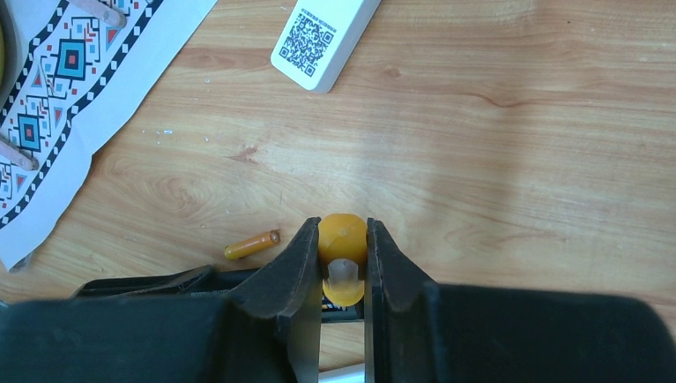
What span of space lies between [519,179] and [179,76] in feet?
0.769

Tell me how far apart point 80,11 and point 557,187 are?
1.210 ft

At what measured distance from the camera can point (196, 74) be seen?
265 mm

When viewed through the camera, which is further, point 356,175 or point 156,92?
point 156,92

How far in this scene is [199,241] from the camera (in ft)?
0.932

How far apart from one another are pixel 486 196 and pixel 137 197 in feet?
0.871

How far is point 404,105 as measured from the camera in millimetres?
206

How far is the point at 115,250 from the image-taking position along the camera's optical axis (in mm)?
328

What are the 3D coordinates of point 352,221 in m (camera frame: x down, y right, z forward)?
(0.010, 0.005, 0.126)

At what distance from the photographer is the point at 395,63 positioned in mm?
205

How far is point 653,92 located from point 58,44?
41.6 cm

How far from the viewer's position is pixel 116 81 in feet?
0.972

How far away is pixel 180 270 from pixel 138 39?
178 millimetres

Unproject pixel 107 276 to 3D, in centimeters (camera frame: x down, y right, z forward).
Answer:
(7.6, -20.5, 33.7)

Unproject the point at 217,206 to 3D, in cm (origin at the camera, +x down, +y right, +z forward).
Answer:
(1.1, -8.7, 27.2)

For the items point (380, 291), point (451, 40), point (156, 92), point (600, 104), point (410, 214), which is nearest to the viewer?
point (380, 291)

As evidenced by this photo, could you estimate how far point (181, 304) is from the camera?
4.0cm

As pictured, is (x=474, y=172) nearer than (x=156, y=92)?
Yes

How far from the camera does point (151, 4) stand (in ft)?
0.890

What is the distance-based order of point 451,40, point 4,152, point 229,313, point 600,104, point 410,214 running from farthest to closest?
1. point 4,152
2. point 410,214
3. point 451,40
4. point 600,104
5. point 229,313

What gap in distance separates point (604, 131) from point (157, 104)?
28.5 centimetres

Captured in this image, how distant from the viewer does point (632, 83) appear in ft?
0.534
